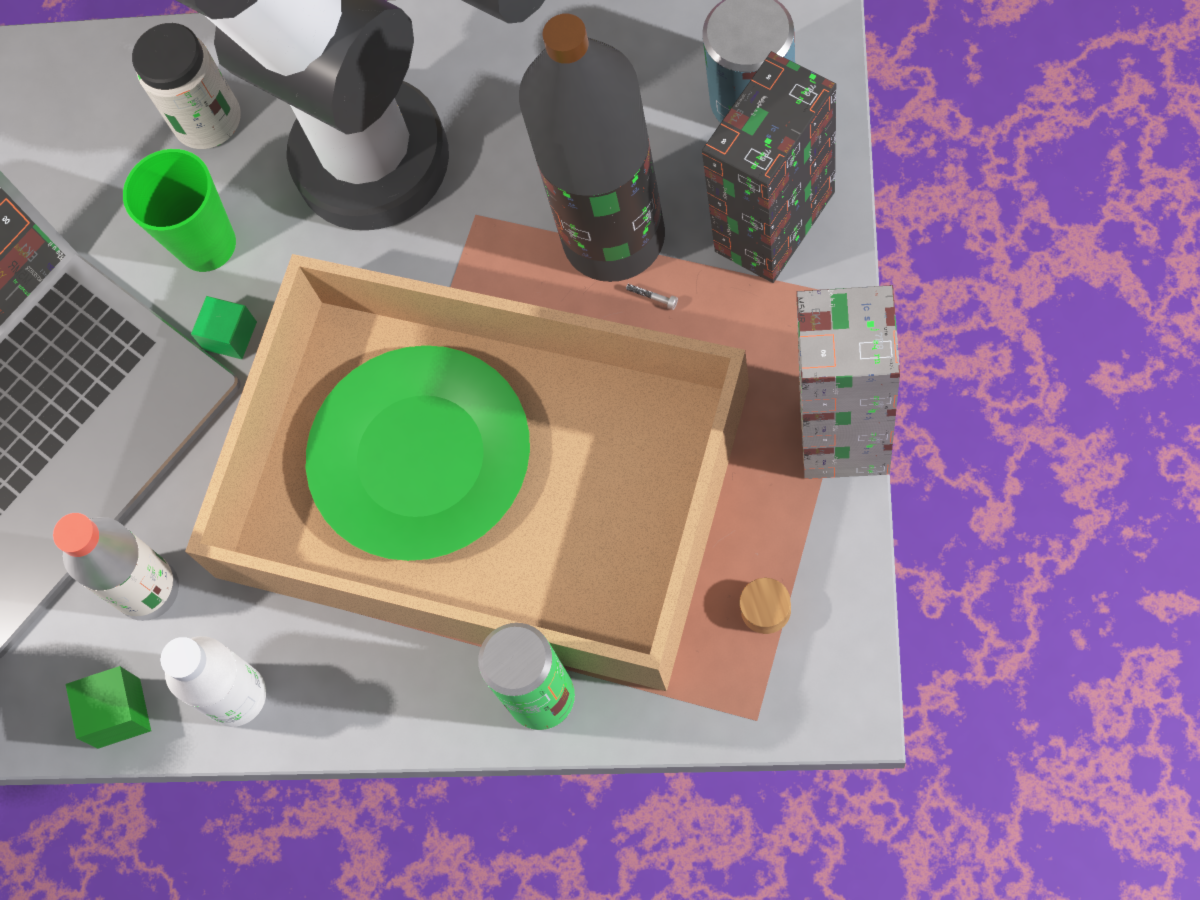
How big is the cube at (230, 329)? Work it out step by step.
Physical size: about 4.7 cm
Opposite edges: (197, 317), (250, 337)
Size in pixels = sqrt((250 - 197)^2 + (337 - 317)^2) = 57 px
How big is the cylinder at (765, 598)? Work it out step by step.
Physical size: about 4.3 cm
Opposite edges: (765, 578), (765, 633)
Size in pixels = 633 - 578 = 55 px
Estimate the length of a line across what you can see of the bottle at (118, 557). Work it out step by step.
Physical size: about 5.2 cm
Opposite edges: (93, 592), (135, 536)
Size in pixels = sqrt((135 - 93)^2 + (592 - 536)^2) = 70 px
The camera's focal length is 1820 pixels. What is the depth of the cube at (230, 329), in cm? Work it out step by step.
Distance from the camera = focal length * physical size / size in pixels = 1820 * 4.7 / 57 = 150.1 cm
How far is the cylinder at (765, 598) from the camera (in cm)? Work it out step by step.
Distance from the camera = focal length * physical size / size in pixels = 1820 * 4.3 / 55 = 142.3 cm
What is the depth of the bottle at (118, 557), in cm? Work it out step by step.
Distance from the camera = focal length * physical size / size in pixels = 1820 * 5.2 / 70 = 135.2 cm
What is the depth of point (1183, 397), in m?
2.394
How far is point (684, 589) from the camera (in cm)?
137.5
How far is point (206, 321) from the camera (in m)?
1.518
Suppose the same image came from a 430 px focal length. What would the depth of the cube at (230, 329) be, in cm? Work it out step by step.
Distance from the camera = focal length * physical size / size in pixels = 430 * 4.7 / 57 = 35.5 cm
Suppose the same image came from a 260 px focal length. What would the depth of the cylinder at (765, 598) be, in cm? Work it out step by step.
Distance from the camera = focal length * physical size / size in pixels = 260 * 4.3 / 55 = 20.3 cm
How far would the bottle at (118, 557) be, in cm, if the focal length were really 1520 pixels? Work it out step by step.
Distance from the camera = focal length * physical size / size in pixels = 1520 * 5.2 / 70 = 112.9 cm
